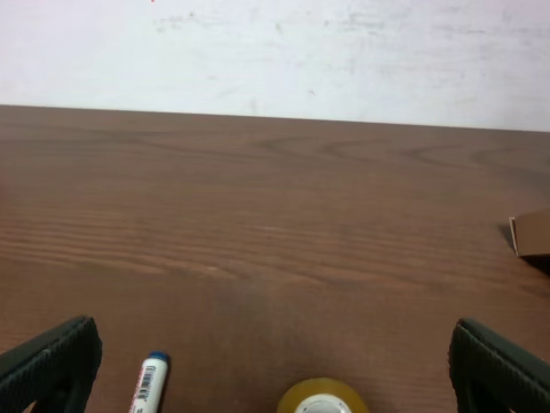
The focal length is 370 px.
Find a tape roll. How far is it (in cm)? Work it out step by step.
Pixel: (323, 395)
Endpoints: (284, 395), (358, 395)
Size in the image = 358 - 284 = 74 px
True size ~ 4.3 cm
Depth = focal length * true size / size in the image = 370 * 4.3 / 74 = 21.5 cm
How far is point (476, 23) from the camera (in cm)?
46.6
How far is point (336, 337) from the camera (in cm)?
26.8
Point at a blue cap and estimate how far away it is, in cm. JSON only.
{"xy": [157, 355], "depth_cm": 23.9}
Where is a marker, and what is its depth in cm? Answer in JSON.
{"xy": [152, 376], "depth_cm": 22.5}
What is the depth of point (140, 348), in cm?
25.8
